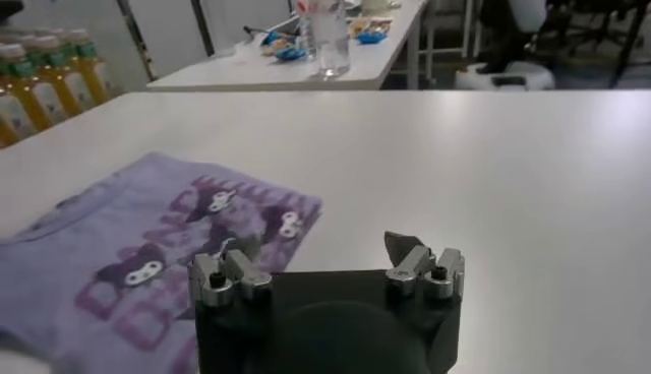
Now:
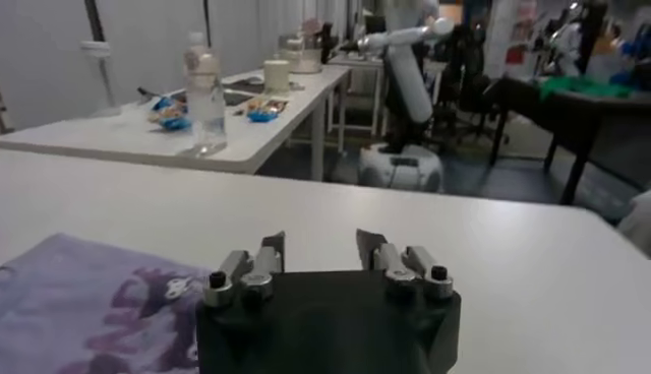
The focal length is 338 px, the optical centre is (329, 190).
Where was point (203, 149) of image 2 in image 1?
[329, 73]
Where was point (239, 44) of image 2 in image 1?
out of view
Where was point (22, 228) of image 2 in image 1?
[210, 148]
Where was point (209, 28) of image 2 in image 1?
out of view
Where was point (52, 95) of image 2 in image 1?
[163, 49]
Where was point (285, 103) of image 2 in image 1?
[388, 22]
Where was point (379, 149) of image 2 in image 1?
[478, 70]
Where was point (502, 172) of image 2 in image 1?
[632, 82]
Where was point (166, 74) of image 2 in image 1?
[250, 16]
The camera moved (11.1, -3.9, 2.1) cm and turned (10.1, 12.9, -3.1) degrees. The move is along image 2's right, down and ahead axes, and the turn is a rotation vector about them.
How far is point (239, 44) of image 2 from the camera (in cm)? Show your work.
In image 1: out of view, so can't triangulate
Depth ≈ 343.1 cm
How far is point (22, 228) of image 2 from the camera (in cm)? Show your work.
In image 1: (210, 148)
Lens distortion: small
Without the rotation = (210, 148) rotated by (-10.1, -12.9, 3.1) degrees = (118, 197)
Shift in x = 118 − 22 = 96 px
Pixels from centre = 118 − 329 = -211 px
Depth = (focal length × move right − pixels from centre × move ahead) ÷ shift = (338 × 11.1 − (-211) × 2.1) ÷ 96 = (3751.8 − (-443.1)) ÷ 96 = 4194.9 ÷ 96 = 43.7 cm
